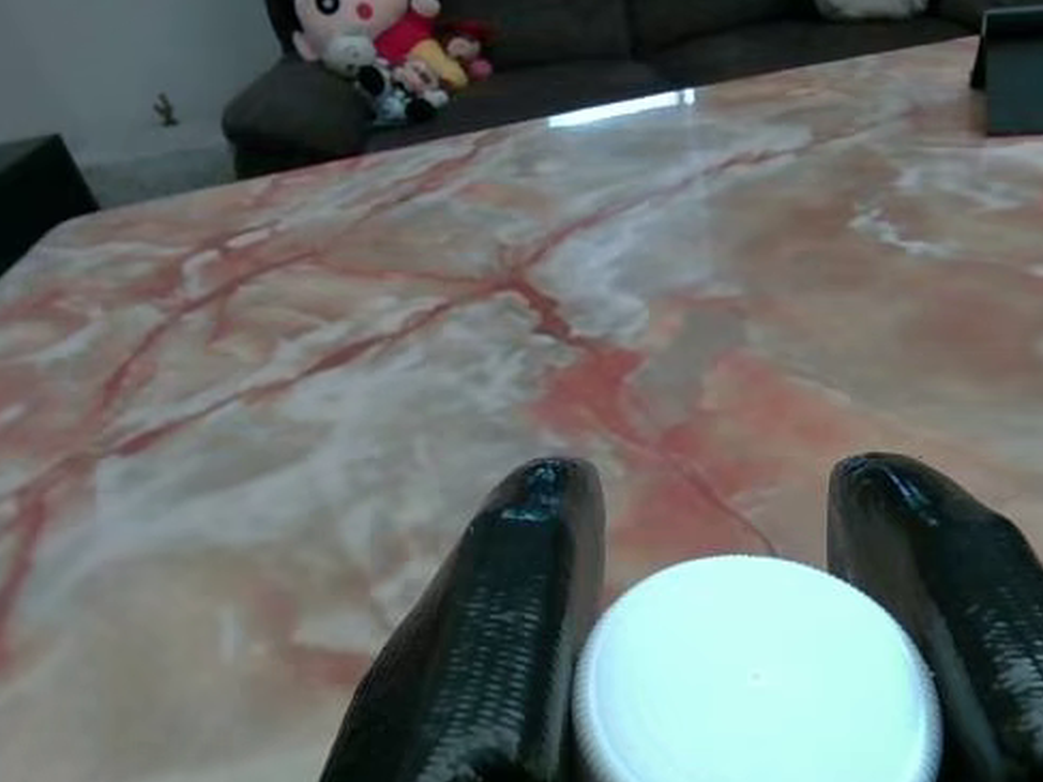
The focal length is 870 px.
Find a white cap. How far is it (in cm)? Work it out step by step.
Pixel: (757, 714)
Opposite edges: (579, 747), (939, 747)
Size in the image = 939 − 579 = 360 px
True size ≈ 2.6 cm
Depth = focal length × true size / size in the image = 870 × 2.6 / 360 = 6.3 cm
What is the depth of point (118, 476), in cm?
35.2
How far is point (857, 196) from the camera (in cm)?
48.3
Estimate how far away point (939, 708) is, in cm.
6.5
